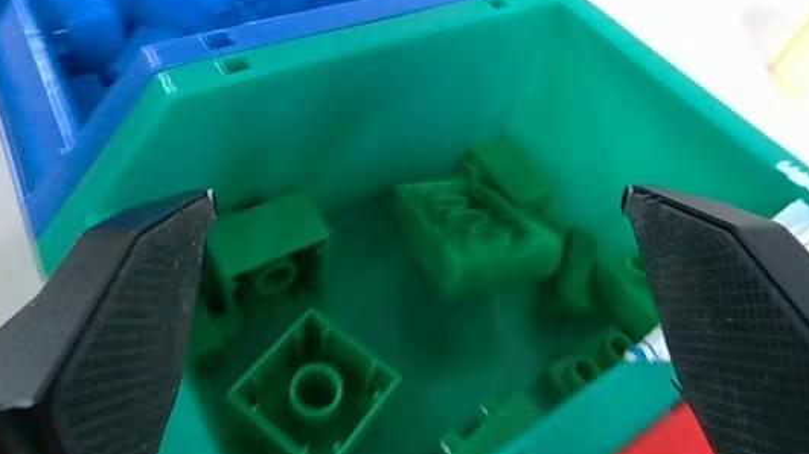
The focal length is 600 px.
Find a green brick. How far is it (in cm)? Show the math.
Pixel: (308, 399)
Endpoints: (266, 452), (352, 340)
Size in the image = √((352 − 266)² + (452 − 340)²) = 141 px
Physical size ≈ 3.4 cm
Depth = focal length × physical size ÷ size in the image = 600 × 3.4 ÷ 141 = 14.5 cm
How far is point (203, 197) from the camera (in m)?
0.095
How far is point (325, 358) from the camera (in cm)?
16.4
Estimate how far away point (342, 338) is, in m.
0.161
